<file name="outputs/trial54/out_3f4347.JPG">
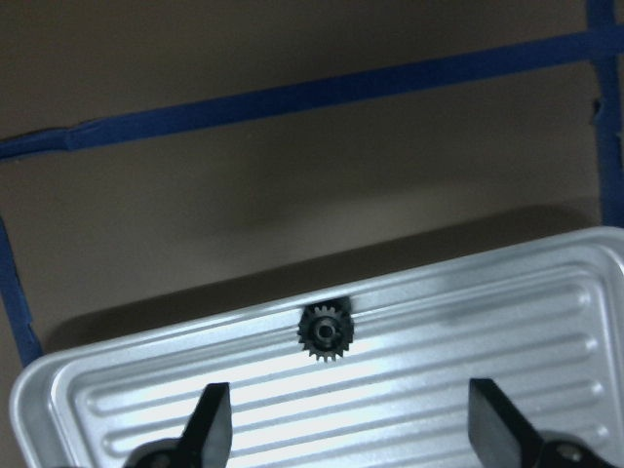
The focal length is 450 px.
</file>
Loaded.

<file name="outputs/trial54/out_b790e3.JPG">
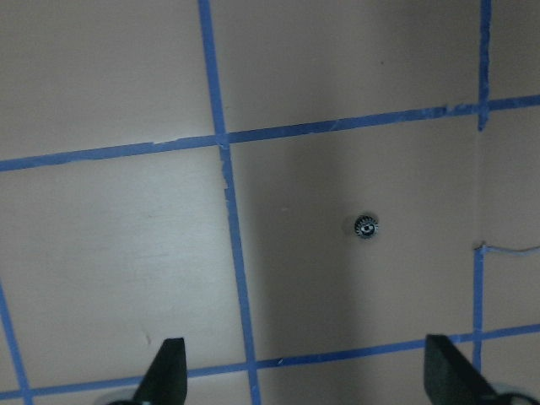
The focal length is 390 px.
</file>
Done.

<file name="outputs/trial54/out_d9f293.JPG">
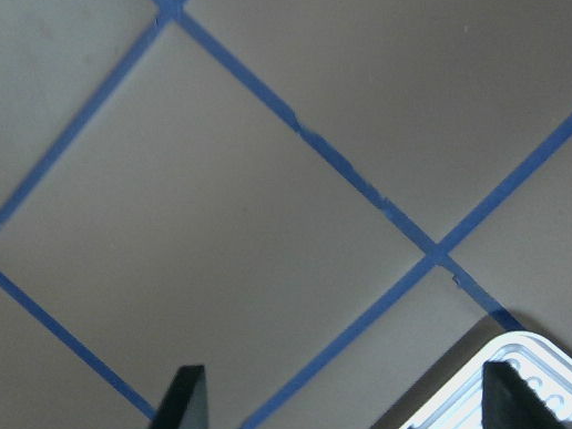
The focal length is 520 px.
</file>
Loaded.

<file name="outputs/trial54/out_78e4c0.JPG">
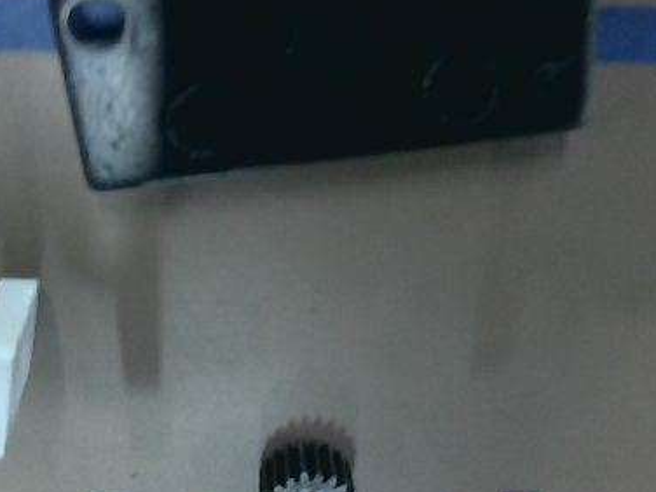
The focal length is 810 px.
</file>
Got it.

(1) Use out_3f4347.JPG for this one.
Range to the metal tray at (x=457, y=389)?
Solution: 186 mm
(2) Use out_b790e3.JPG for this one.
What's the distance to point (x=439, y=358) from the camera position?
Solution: 132 mm
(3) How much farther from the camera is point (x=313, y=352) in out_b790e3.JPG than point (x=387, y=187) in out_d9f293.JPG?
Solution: 80 mm
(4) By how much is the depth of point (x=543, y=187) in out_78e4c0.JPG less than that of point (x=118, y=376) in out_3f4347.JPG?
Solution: 27 mm
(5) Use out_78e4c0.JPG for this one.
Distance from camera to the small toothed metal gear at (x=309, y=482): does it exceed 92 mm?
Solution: Yes
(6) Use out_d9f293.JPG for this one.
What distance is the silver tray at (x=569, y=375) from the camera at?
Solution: 344 mm
